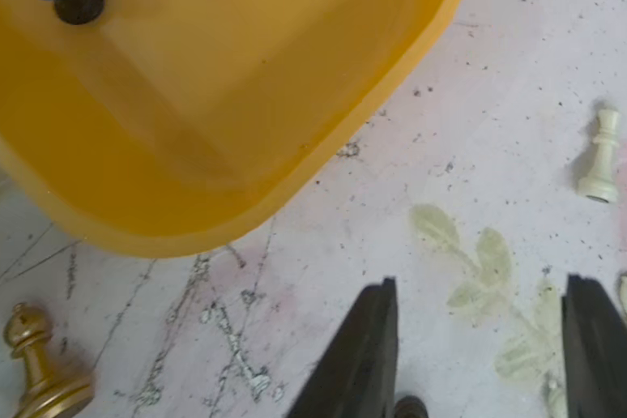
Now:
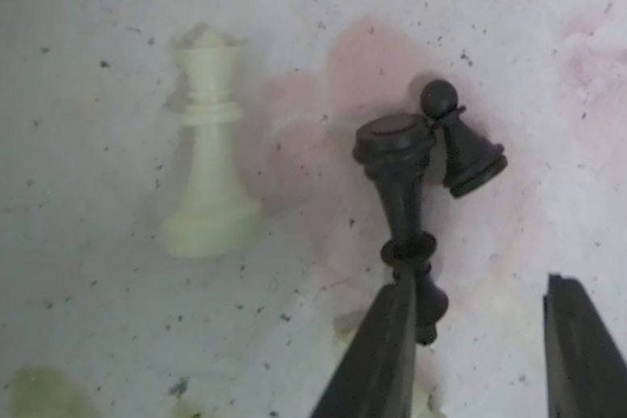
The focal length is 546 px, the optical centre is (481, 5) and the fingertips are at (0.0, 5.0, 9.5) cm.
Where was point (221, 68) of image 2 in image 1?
[616, 121]
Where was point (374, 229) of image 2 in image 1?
out of view
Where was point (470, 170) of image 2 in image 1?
out of view
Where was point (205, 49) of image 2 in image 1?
[610, 111]
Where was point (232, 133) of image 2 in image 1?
[613, 152]
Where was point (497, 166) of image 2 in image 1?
out of view
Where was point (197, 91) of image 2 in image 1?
[604, 128]
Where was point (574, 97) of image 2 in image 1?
out of view
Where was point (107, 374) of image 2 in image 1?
[519, 248]
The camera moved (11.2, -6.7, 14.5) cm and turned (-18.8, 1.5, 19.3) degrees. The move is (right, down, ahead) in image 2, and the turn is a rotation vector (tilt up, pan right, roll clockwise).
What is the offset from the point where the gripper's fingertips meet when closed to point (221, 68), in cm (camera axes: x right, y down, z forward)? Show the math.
Same point in image 1: (616, 121)
Lens distortion: small
Corrected for the turn = (616, 121) rotated by (18.8, -1.5, -19.3) degrees = (601, -105)
Parallax in x = 601 - 221 = 380 px
Pixels from centre = 601 - 481 = 120 px
Depth = (focal length · move right - pixels from centre · move ahead) / parallax = (546 · 11.2 - 120 · 14.5) / 380 = (6115.2 - 1740) / 380 = 4375.2 / 380 = 11.5 cm
Right of the camera = (x - centre x) · depth / focal length = (221 - 481) · 11.5 / 546 = -5.5 cm
Down from the camera = (y - centre y) · depth / focal length = (68 - 5) · 11.5 / 546 = 1.3 cm
Offset = (right, down, depth) - fingertips = (-5.5, 1.3, 11.5) - (0.0, 5.0, 9.5) = (-5.5, -3.7, 2.0) cm
If I closed now, would that point be between the fingertips? no
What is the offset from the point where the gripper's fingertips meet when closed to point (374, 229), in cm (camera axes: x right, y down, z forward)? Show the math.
Same point in image 1: out of view, so can't triangulate
Depth by eye ≈ 13.0 cm
Right of the camera ≈ -2.5 cm
Down from the camera ≈ 5.0 cm
Offset = (right, down, depth) - fingertips = (-2.5, 5.0, 13.0) - (0.0, 5.0, 9.5) = (-2.5, 0.0, 3.5) cm
If I closed now, would that point be between the fingertips? no
